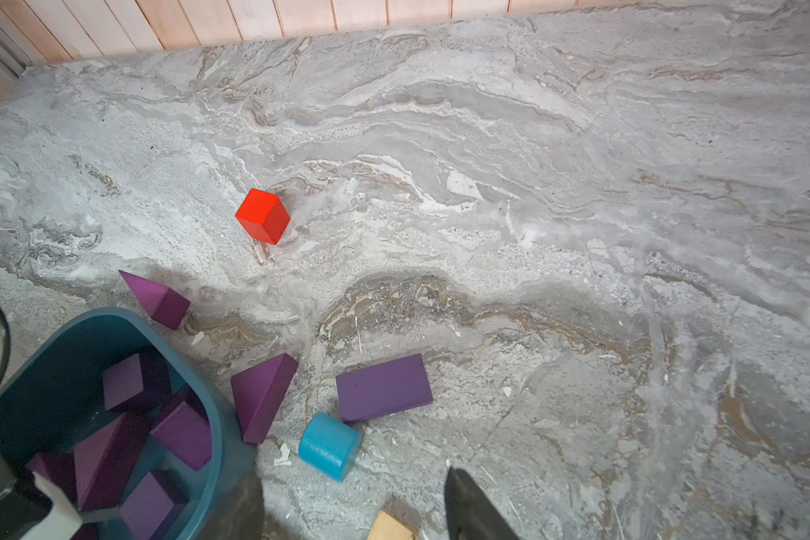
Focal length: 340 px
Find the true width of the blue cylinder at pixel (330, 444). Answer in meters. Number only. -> 0.035
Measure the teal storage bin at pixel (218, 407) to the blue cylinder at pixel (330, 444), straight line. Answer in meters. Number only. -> 0.068
